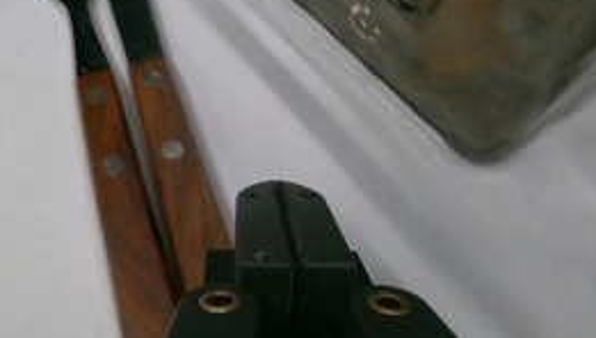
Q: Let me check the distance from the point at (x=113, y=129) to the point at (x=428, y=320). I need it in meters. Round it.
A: About 0.11 meters apart.
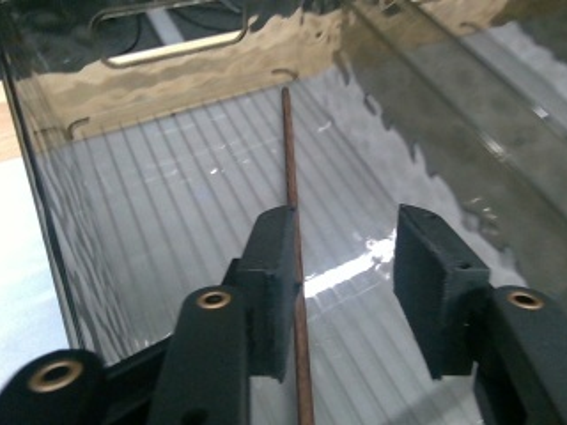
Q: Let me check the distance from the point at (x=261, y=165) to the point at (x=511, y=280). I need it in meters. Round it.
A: About 0.14 meters apart.
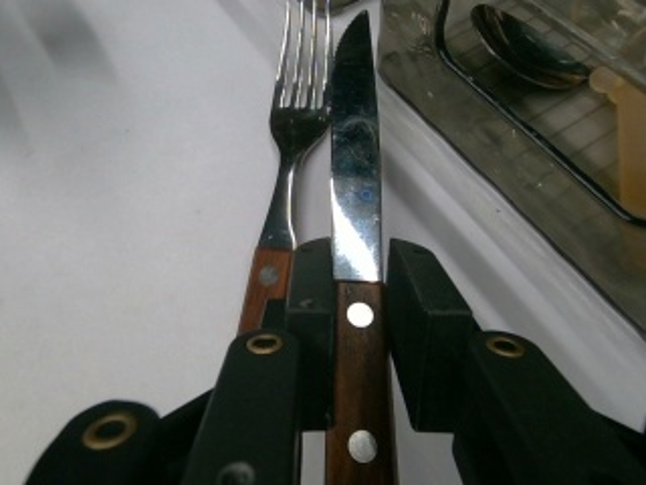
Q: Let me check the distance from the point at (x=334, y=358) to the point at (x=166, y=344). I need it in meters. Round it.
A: About 0.07 meters apart.
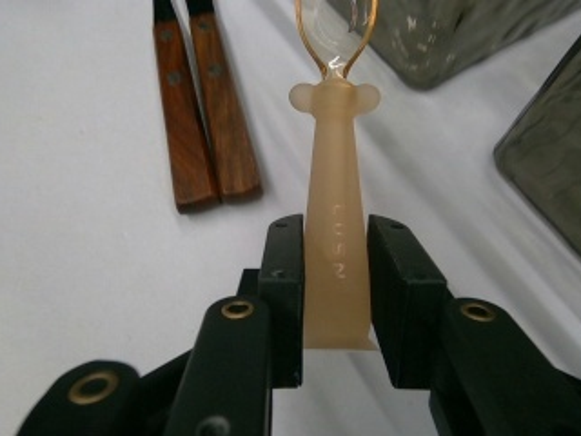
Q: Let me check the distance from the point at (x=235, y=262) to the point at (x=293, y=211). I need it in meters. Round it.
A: About 0.03 meters apart.
